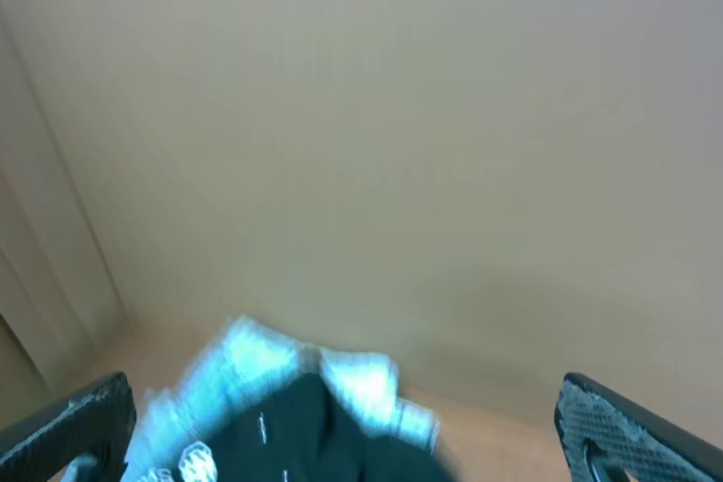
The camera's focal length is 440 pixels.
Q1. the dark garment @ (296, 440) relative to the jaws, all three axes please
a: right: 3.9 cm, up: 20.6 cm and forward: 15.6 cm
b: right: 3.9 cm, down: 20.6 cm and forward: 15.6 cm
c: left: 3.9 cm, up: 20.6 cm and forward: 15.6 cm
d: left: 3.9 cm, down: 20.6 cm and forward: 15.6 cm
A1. d

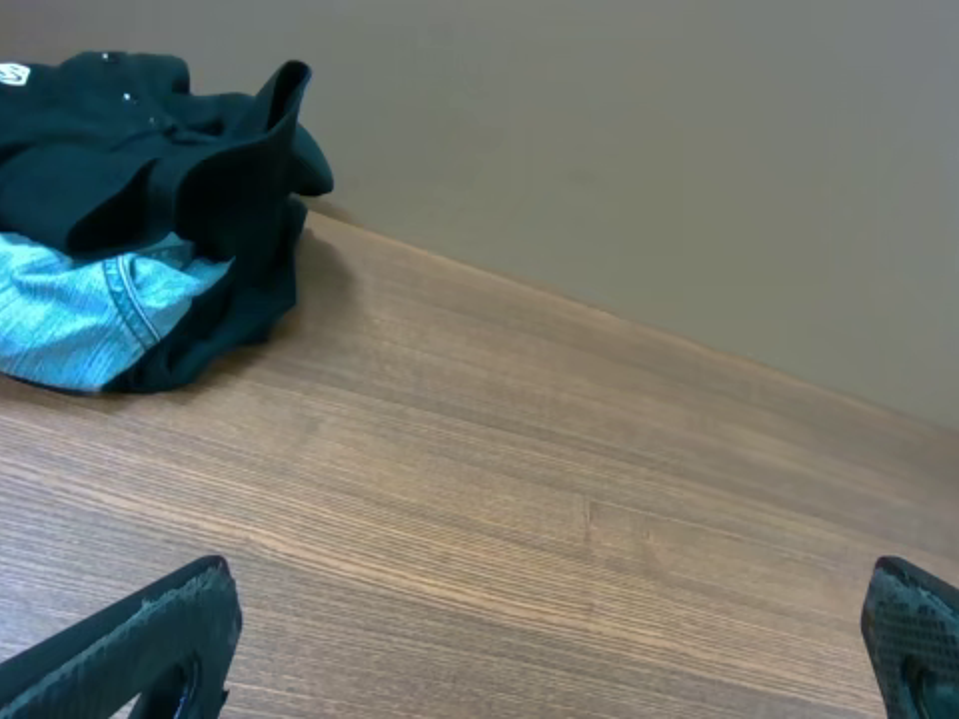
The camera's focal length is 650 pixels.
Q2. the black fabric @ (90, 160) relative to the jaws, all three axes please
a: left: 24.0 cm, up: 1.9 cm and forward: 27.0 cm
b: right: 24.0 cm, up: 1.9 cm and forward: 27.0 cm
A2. a

